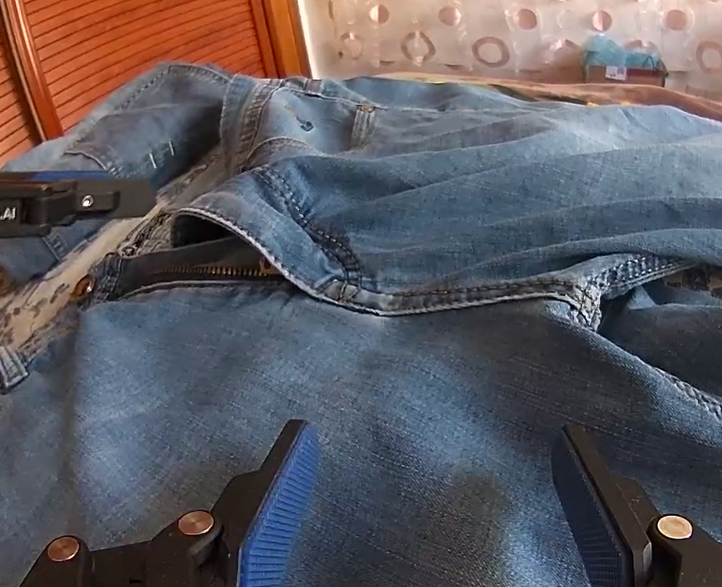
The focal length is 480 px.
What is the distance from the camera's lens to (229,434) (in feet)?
0.443

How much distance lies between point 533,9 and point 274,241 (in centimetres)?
193.1

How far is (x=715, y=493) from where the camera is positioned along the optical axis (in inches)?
3.62

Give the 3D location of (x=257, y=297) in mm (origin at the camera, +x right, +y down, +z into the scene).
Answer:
(-41, 2, 189)

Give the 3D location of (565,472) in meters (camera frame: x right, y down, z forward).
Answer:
(0.043, 0.039, 0.091)

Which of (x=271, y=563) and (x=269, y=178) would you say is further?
(x=269, y=178)

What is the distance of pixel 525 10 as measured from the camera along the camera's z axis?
1617mm

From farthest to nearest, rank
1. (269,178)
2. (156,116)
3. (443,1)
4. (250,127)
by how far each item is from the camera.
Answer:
(443,1) > (156,116) > (250,127) > (269,178)

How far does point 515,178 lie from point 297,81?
0.716 ft

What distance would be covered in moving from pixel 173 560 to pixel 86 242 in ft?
1.050

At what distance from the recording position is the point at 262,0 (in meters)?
1.138

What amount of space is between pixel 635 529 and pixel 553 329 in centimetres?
7.8

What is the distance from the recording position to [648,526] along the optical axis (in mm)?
65

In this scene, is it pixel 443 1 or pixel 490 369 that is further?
pixel 443 1

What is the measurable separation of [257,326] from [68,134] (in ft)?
1.175

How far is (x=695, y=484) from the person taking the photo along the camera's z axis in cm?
9.6

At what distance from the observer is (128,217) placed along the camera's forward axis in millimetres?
204

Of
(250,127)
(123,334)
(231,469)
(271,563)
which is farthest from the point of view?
(250,127)

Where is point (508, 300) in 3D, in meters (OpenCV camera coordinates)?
(0.047, 0.002, 0.150)

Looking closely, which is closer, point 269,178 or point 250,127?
point 269,178

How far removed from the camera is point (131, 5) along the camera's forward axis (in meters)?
0.811

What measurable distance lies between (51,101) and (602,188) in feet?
3.079

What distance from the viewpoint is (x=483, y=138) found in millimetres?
236
